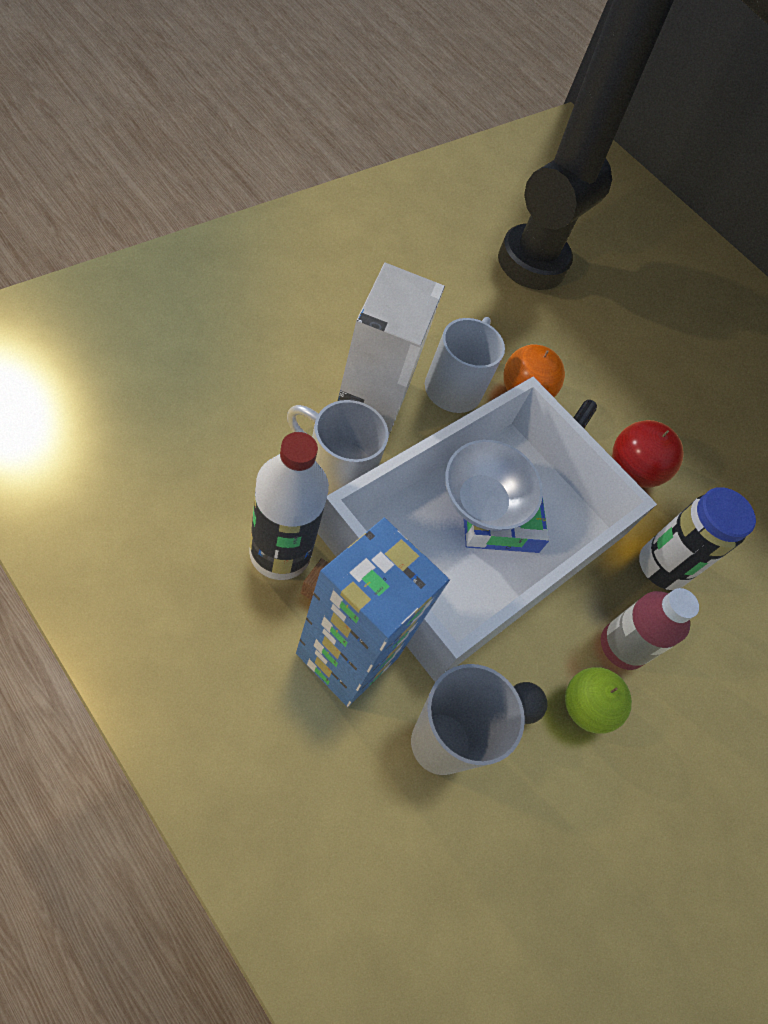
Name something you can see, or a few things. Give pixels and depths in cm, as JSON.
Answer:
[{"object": "bottle", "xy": [288, 508], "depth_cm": 64.8}, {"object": "ball", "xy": [532, 701], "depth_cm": 71.7}]

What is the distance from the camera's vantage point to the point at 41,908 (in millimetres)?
1300

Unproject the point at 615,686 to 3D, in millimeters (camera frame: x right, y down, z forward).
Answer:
(221, 167, 722)

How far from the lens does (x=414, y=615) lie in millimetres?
575

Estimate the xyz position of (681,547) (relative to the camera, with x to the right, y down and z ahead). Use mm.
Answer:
(310, 37, 789)

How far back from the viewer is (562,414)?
0.853m

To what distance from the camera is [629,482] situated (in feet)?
2.703

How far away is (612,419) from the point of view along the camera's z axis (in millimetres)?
966

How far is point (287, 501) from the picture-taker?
64.4 centimetres

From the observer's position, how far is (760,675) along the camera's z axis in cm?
82.6

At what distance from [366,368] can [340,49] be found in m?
2.457

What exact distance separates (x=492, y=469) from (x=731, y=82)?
0.730 metres

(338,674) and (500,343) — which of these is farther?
(500,343)

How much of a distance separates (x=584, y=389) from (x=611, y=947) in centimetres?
63.1

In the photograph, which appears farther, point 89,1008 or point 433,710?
point 89,1008

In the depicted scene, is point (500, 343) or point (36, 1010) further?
point (36, 1010)

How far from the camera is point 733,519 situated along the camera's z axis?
2.462 ft

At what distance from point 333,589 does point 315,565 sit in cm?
18.1
